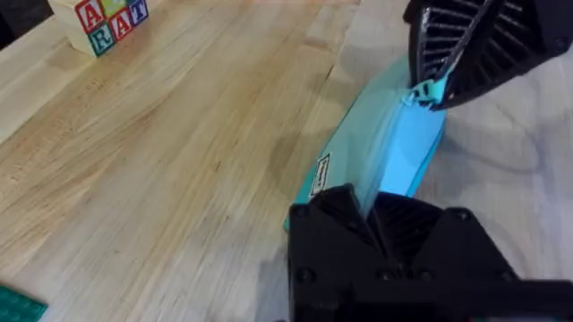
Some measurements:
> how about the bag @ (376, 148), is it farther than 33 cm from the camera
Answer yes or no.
No.
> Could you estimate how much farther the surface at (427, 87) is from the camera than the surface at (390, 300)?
10.8 cm.
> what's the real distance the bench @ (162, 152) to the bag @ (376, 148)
18.9 cm.
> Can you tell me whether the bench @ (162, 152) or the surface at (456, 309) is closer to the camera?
The surface at (456, 309).
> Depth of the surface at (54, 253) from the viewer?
23.4 cm.
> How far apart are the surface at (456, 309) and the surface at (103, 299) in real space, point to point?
22.2 cm.
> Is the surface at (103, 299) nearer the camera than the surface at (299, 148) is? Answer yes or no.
Yes.
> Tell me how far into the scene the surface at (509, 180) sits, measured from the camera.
31.5 cm.
